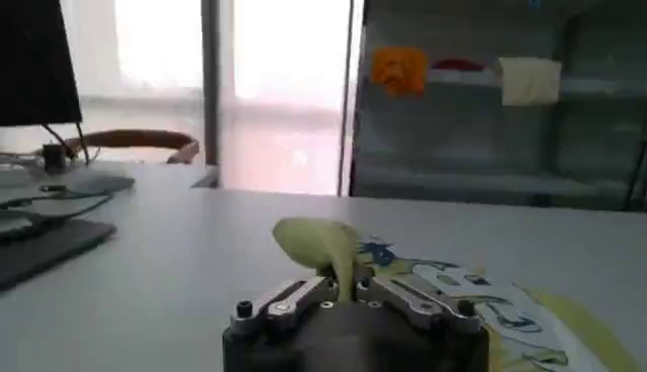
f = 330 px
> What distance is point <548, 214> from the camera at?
About 24.1 in
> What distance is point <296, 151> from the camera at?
About 68.9 in
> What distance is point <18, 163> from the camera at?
About 26.8 in
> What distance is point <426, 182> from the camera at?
About 46.4 in
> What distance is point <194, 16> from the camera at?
About 63.9 in
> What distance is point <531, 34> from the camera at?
About 56.2 in
